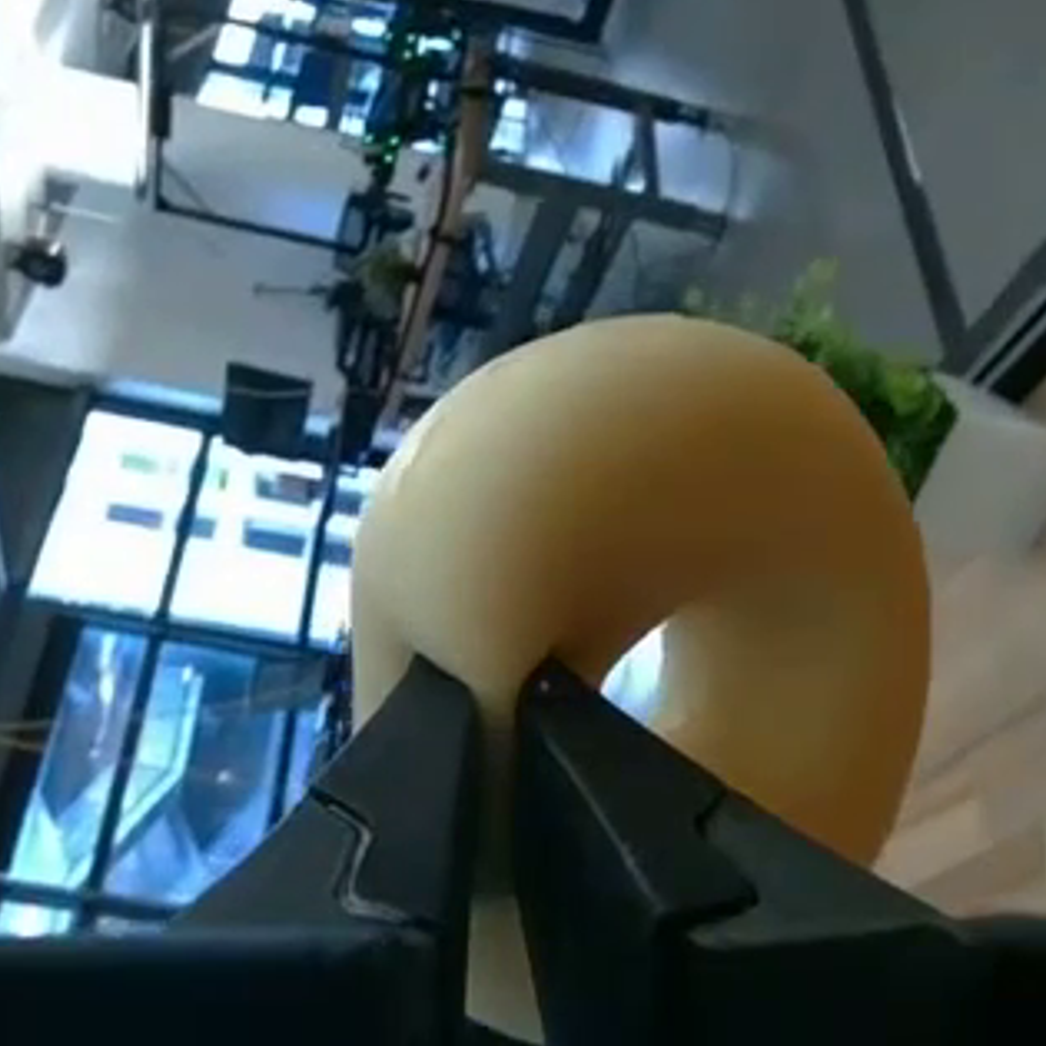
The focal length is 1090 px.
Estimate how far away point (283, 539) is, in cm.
493.3
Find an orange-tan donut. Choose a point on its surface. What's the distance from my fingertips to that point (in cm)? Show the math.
Where the fingertips would meet: at (507, 709), depth ≈ 10.9 cm
Orange-tan donut: at (642, 483), depth ≈ 10.4 cm
Forward = object depth - fingertip depth = 10.4 - 10.9 = -0.5 cm
Right of the fingertips ≈ 1.2 cm
Down from the fingertips ≈ -2.3 cm
Total distance = √(forward² + right² + down²) = √((-0.5)² + 1.2² + (-2.3)²) = 2.6 cm
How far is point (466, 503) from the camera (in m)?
0.102
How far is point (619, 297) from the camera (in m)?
3.660
